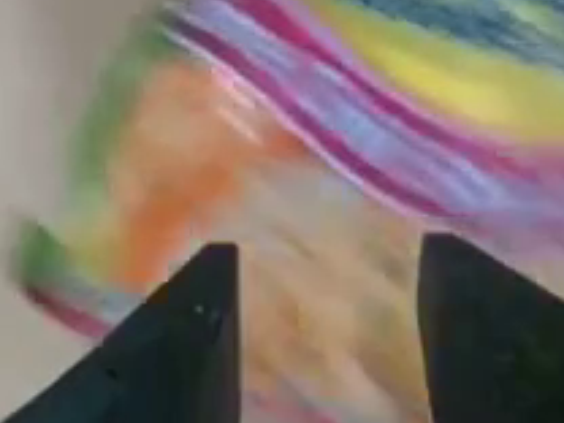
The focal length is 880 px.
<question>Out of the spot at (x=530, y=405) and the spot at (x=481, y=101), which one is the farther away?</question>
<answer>The spot at (x=481, y=101)</answer>
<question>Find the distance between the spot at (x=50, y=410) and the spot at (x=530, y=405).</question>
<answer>0.037 meters</answer>
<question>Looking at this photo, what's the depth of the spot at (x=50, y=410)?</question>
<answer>0.068 meters</answer>
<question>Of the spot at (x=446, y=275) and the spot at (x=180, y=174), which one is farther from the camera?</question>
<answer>The spot at (x=180, y=174)</answer>
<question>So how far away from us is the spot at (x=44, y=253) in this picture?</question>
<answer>0.169 meters</answer>
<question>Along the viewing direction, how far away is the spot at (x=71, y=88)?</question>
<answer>0.204 meters</answer>
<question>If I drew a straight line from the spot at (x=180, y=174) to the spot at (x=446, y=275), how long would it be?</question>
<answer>0.077 meters</answer>
